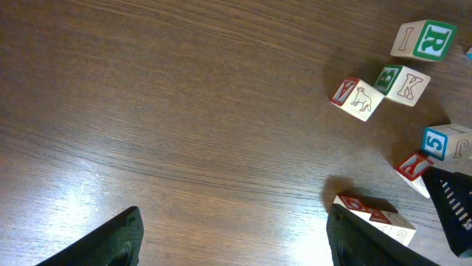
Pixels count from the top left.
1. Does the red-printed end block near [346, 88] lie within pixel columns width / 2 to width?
Yes.
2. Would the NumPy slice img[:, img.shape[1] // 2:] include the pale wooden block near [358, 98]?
Yes.
